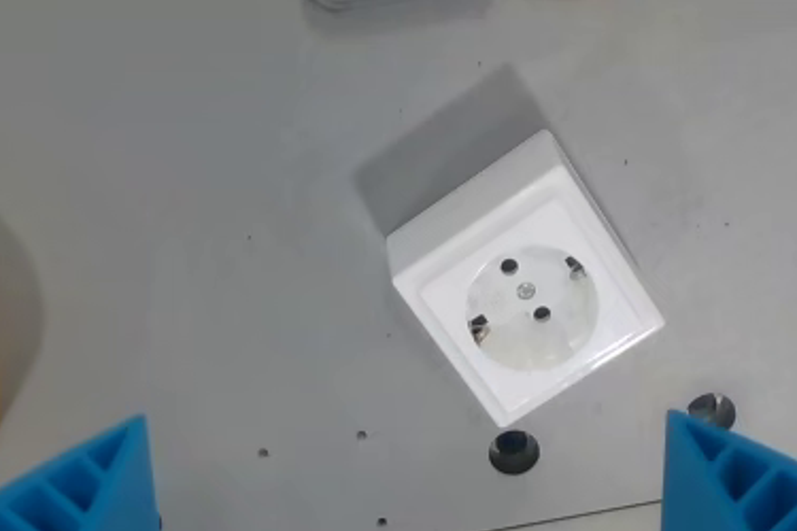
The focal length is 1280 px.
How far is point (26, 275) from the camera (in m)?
0.431
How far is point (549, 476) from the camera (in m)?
0.470
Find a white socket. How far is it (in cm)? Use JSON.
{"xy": [513, 268], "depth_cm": 40.1}
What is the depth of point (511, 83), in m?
0.406
